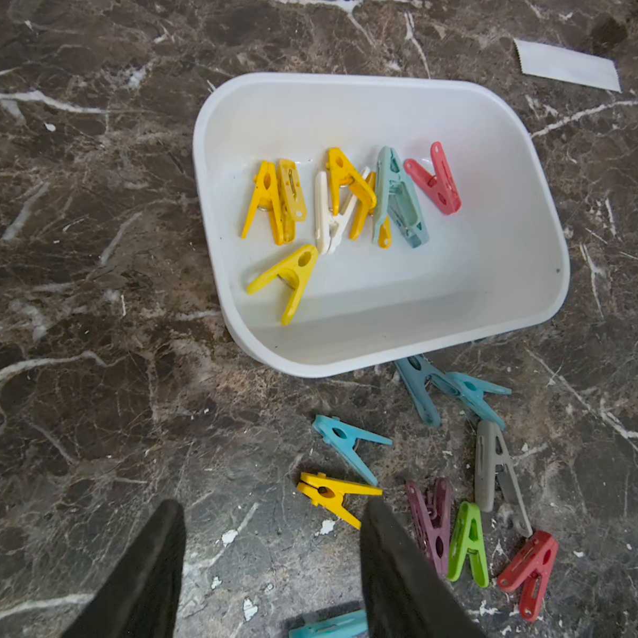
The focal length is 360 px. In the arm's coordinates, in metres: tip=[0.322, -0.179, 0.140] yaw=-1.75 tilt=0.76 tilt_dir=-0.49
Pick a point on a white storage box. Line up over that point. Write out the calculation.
White storage box: pixel (207, 165)
Spot straight below the gripper: (209, 462)
Offset right in the image ~ -0.015 m
Offset up in the image ~ 0.149 m
Image right, in the arm's axes = (cos(yaw), sin(yaw)) = (cos(-1.75), sin(-1.75)) = (-0.178, -0.984)
Image up, in the arm's axes = (-sin(yaw), cos(yaw)) = (0.984, -0.178)
Move = offset right * image right + offset up * image up = -0.015 * (-0.178, -0.984) + 0.149 * (0.984, -0.178) = (0.149, -0.012) m
Target = tip + move = (0.322, -0.179) + (0.149, -0.012) = (0.471, -0.191) m
Distance to move = sqrt(0.149**2 + (-0.012)**2) = 0.149 m
Lined up before moving (within 0.02 m)? 0.149 >= 0.02, so no
